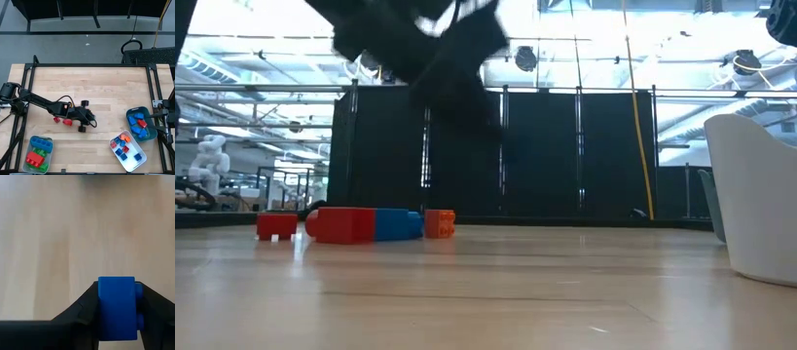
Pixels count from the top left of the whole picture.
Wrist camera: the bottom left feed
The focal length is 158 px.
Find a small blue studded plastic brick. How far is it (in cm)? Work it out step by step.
Pixel: (116, 307)
Endpoints: (120, 276), (121, 340)
Apparent size = sqrt((121 - 120)**2 + (340 - 276)**2) = 64 px
Actual size ~ 3.2 cm
Distance from the camera = focal length * actual size / apparent size = 158 * 3.2 / 64 = 7.9 cm
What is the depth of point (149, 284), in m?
0.178
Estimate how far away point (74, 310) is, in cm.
6.6
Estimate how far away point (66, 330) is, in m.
0.035
